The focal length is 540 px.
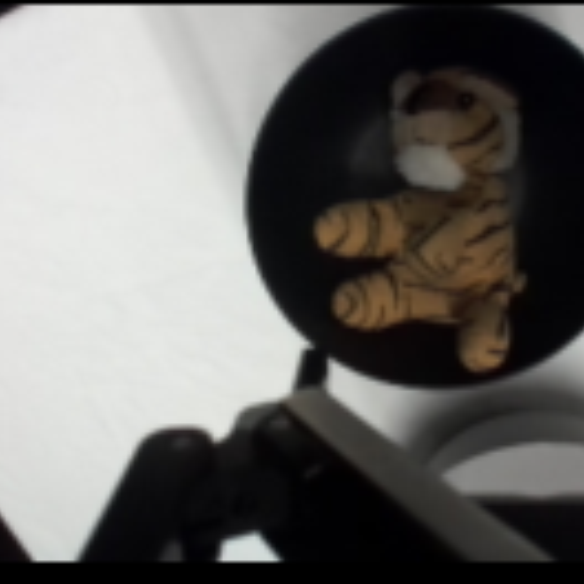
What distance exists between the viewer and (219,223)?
1.083 ft

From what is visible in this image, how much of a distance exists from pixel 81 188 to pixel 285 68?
0.481 ft

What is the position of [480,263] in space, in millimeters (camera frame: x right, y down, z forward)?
(92, -14, 253)

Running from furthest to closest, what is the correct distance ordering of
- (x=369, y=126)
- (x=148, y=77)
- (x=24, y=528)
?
1. (x=24, y=528)
2. (x=148, y=77)
3. (x=369, y=126)

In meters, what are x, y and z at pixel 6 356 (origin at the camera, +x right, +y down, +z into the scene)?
(-0.200, 0.046, 0.412)

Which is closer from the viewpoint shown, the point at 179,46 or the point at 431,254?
the point at 431,254

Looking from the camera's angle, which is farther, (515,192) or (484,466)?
(484,466)

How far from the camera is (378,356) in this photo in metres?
0.27

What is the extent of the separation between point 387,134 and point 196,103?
0.11 m

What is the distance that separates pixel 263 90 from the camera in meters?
0.29

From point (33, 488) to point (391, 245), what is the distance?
367 millimetres

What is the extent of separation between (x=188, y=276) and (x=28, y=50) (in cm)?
15.1

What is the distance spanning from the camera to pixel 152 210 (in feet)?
1.11

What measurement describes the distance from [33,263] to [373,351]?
237 mm

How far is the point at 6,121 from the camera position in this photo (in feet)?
1.11

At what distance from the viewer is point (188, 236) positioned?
0.34 m

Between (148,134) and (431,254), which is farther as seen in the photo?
(148,134)

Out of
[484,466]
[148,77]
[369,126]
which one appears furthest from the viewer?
[484,466]

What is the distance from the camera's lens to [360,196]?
295 millimetres

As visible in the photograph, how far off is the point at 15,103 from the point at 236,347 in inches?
7.57

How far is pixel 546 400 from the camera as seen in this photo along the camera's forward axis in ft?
1.05

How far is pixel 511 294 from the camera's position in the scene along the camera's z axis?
265 millimetres

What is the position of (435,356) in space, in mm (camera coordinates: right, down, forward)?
(75, 34, 272)
